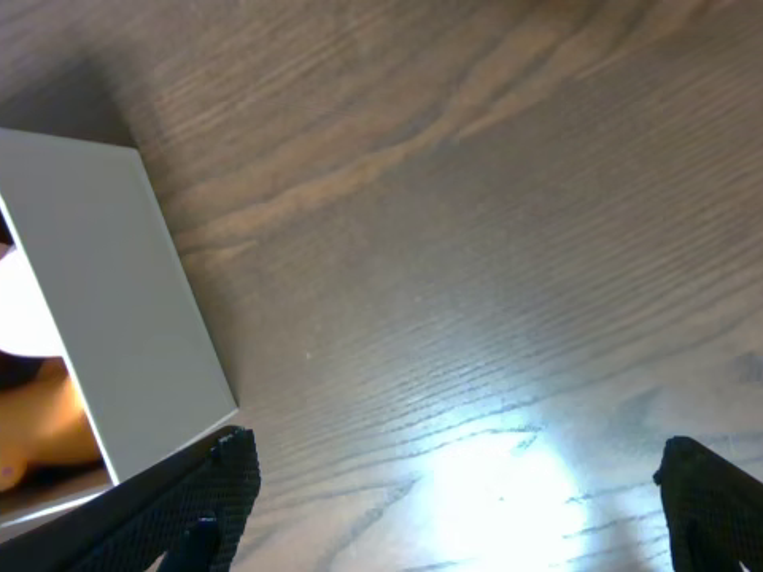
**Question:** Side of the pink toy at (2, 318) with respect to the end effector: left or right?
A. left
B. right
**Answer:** A

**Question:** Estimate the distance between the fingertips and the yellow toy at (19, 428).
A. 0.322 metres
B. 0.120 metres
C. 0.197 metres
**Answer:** A

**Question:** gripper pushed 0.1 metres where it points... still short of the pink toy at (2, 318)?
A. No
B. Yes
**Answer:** B

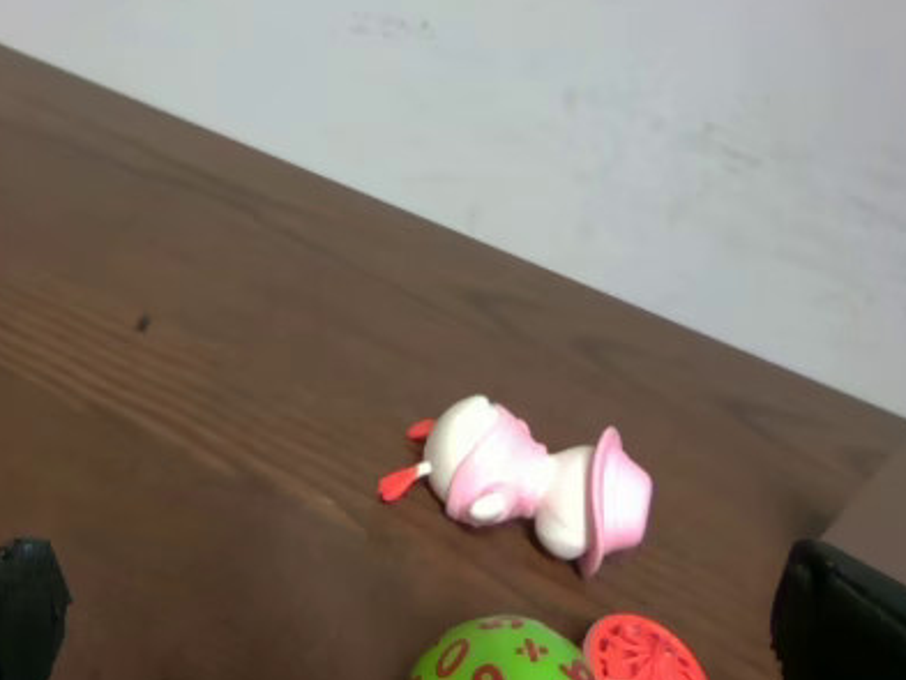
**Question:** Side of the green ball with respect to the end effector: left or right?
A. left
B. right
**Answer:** B

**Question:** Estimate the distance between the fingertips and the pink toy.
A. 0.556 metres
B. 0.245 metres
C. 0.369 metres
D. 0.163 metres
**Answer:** B

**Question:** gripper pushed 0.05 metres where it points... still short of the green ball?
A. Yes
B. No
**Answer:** A

